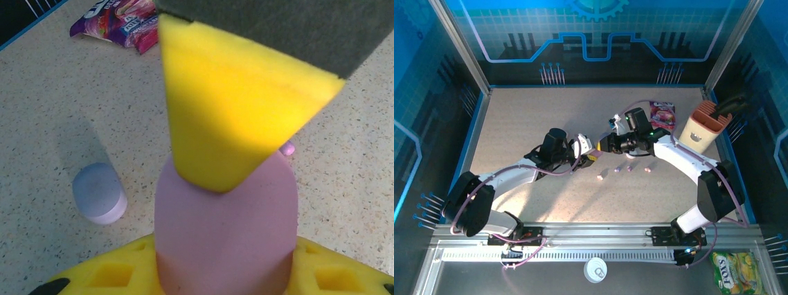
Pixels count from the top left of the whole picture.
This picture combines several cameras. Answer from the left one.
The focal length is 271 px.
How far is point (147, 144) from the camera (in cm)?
29.9
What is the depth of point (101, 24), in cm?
40.3
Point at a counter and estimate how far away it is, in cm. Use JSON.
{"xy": [374, 162], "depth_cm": 26.3}
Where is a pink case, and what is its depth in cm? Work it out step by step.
Position in the image: (225, 245)
Endpoints: (155, 236), (295, 236)
Size in pixels = 295 - 155 = 140 px
True size ≈ 3.9 cm
Distance from the camera = focal length × true size / size in pixels = 271 × 3.9 / 140 = 7.5 cm
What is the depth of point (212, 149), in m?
0.060
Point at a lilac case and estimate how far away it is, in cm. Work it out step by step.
Position in the image: (100, 193)
Endpoints: (75, 202), (122, 186)
Size in pixels = √((122 - 75)² + (202 - 186)²) = 50 px
True size ≈ 4.2 cm
Distance from the camera = focal length × true size / size in pixels = 271 × 4.2 / 50 = 22.8 cm
